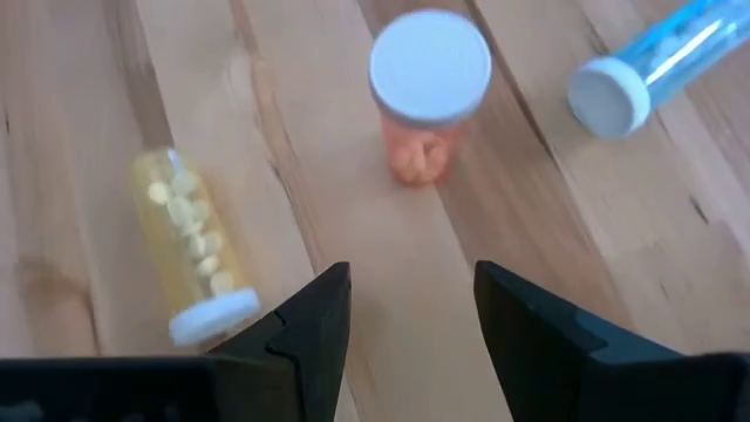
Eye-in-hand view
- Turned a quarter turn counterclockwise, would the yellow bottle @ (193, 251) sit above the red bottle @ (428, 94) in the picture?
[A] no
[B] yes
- [A] no
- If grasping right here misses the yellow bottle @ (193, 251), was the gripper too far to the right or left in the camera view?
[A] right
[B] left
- [A] right
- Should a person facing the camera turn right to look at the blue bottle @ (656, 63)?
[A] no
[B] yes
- [A] no
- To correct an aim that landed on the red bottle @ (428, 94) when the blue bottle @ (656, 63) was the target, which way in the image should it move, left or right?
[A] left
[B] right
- [B] right
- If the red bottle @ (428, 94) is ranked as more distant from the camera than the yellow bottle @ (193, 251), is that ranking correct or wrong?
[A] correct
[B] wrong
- [B] wrong
